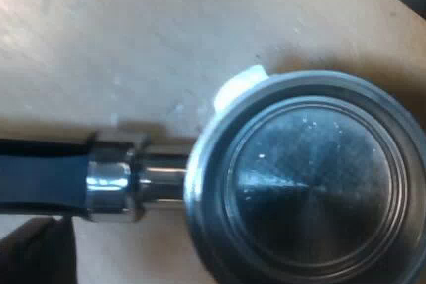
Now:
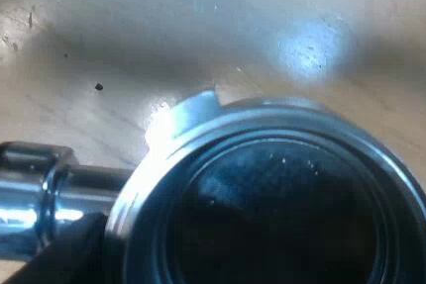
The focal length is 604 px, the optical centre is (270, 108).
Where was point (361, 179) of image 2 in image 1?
on the gripper
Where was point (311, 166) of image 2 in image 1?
moved
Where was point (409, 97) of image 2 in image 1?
out of view
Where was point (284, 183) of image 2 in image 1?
moved
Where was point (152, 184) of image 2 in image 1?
moved
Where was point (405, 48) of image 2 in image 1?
out of view
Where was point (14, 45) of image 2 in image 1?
out of view
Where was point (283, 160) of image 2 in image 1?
moved
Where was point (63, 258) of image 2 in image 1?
on the gripper
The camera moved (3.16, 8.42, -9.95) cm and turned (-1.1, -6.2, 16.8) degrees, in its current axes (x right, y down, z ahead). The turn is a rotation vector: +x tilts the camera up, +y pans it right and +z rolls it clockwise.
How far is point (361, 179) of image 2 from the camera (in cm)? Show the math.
In image 1: it moves with the camera, so can't triangulate
Estimated depth ≈ 11.7 cm
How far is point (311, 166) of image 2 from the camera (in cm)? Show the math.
In image 1: it moved, so can't triangulate
Estimated depth ≈ 11.7 cm
